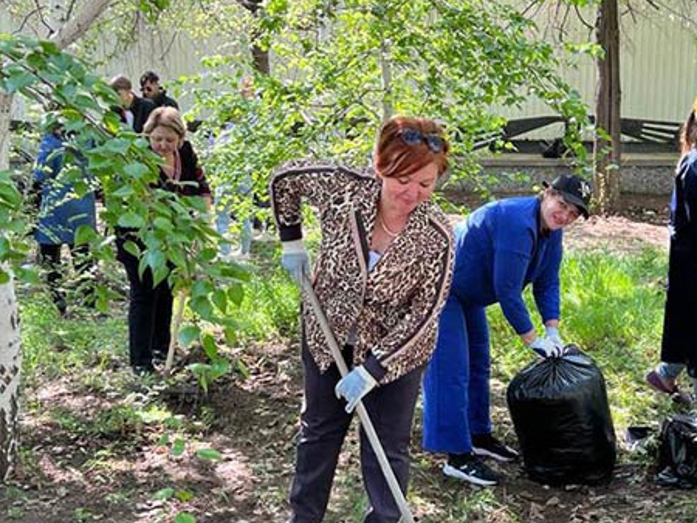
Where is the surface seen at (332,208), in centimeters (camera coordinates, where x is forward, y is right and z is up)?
(294, -5, 17)

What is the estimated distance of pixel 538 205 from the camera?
3578 millimetres

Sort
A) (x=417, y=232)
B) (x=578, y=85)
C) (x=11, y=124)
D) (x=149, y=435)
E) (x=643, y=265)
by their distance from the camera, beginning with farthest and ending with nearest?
(x=578, y=85), (x=643, y=265), (x=149, y=435), (x=11, y=124), (x=417, y=232)

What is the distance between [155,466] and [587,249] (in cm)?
577

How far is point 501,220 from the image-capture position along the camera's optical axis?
3.56 meters

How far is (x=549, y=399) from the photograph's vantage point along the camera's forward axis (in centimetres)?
367

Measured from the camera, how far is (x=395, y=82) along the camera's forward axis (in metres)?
4.92

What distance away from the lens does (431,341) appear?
2956 mm

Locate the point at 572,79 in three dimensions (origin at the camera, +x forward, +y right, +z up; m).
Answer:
(13.87, 3.39, 2.75)

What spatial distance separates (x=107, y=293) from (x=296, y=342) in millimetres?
3532

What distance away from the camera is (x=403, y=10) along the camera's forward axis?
167 inches

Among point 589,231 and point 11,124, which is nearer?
point 11,124

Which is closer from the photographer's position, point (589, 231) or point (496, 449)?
point (496, 449)

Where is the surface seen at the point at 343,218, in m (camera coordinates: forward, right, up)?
(2.90, -0.02, 0.13)

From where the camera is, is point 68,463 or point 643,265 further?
point 643,265

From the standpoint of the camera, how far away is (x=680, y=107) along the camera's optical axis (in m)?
13.9

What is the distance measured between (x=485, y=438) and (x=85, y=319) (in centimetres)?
348

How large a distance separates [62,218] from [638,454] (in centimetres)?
429

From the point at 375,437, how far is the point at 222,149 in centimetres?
263

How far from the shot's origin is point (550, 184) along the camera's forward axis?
12.0 feet

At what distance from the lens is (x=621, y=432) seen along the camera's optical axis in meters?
4.36

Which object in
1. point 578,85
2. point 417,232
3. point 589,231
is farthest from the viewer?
point 578,85

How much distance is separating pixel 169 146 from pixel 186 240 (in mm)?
3131
